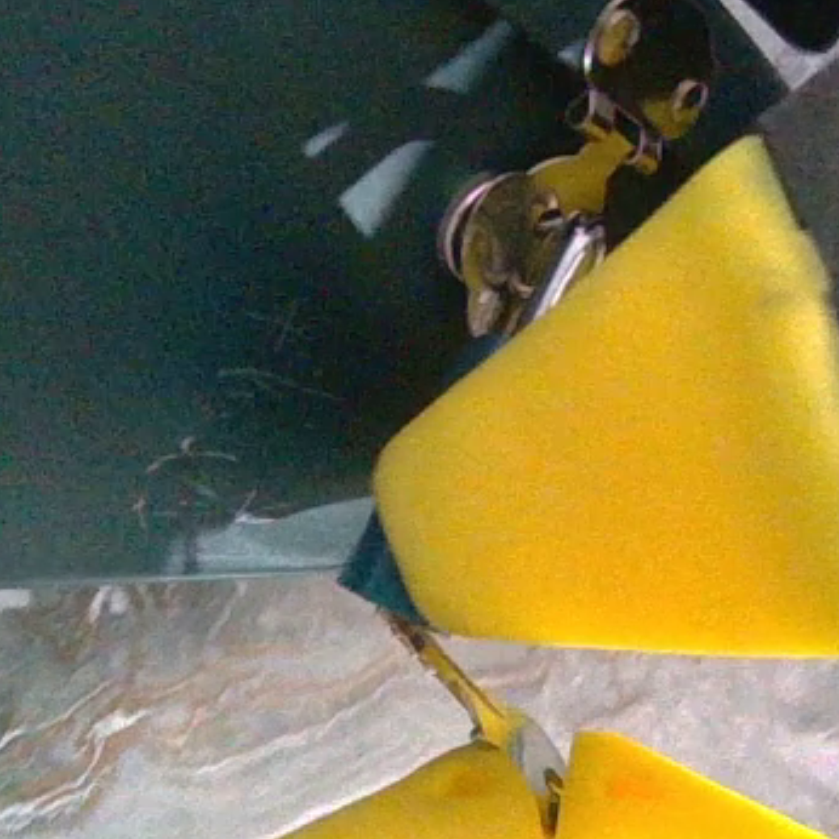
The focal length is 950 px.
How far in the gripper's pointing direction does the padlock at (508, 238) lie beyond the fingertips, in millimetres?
17mm
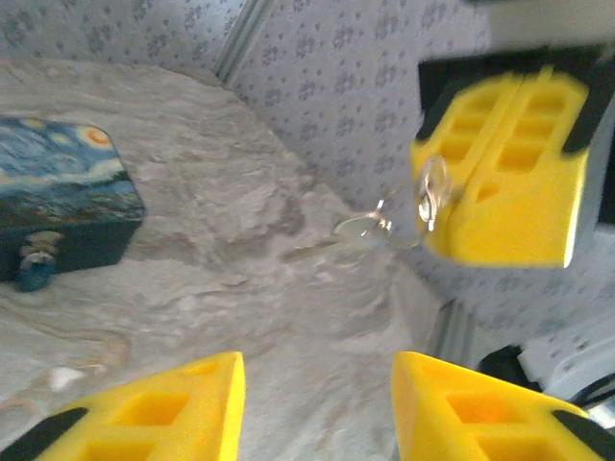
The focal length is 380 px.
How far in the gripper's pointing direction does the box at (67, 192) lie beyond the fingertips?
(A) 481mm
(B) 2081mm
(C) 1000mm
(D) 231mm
D
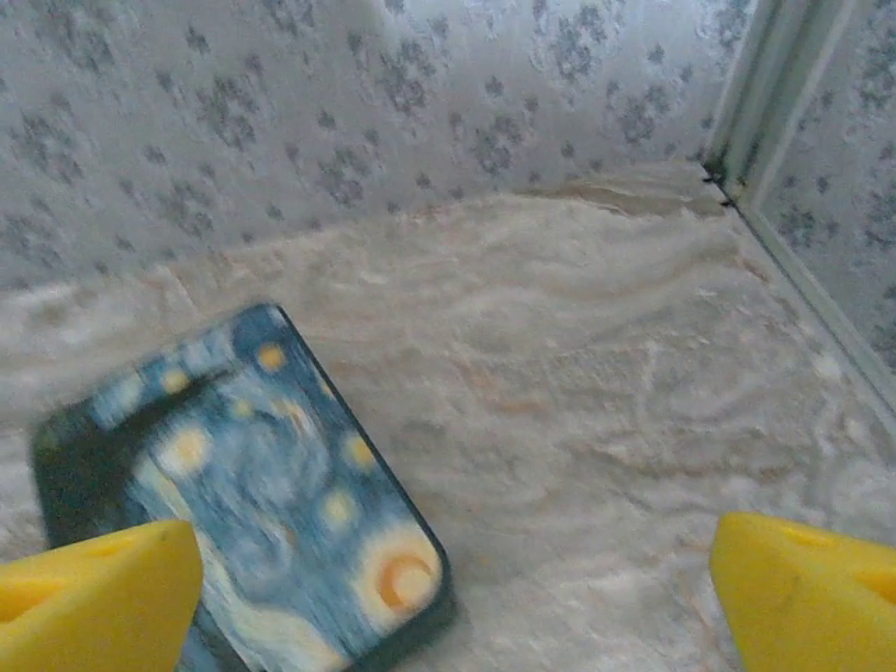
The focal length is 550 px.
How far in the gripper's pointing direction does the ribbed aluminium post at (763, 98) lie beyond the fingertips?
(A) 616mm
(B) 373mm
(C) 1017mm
B
